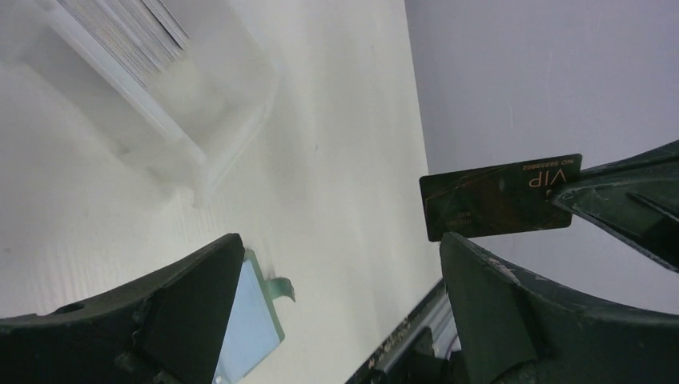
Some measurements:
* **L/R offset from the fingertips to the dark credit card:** 8.3 cm to the right
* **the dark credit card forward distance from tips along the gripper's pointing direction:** 4.2 cm
